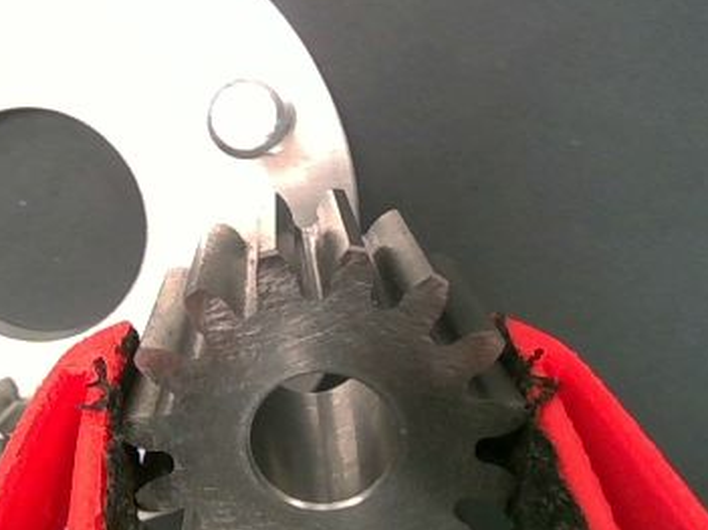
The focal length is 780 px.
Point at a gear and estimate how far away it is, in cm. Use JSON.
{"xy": [319, 393], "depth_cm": 9.6}
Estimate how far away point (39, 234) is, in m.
0.168
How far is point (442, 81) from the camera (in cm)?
16.0
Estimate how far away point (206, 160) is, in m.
0.159
